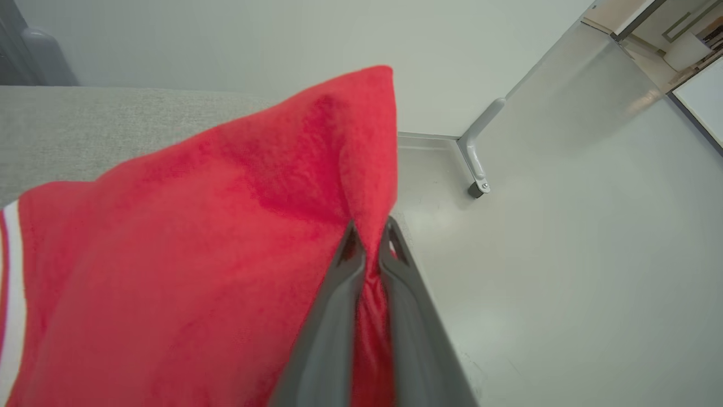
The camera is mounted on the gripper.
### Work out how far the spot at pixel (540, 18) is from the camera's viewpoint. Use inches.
I'd say 24.3 in.

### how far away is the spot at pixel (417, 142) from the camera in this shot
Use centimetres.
Somewhere near 91.1 cm.

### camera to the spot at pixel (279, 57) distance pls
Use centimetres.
Roughly 54.1 cm.

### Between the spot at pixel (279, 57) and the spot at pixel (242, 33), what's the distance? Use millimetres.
Roughly 78 mm.

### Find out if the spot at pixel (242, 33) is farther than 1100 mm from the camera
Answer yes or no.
No

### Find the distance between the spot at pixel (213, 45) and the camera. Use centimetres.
It's about 48.4 cm away.

